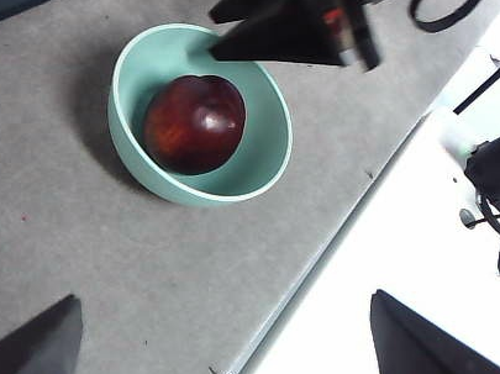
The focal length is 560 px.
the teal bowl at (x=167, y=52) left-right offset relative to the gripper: Left by 41 mm.
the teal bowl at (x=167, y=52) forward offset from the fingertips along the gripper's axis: 269 mm.
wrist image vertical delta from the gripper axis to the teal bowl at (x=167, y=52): Up by 17 mm.
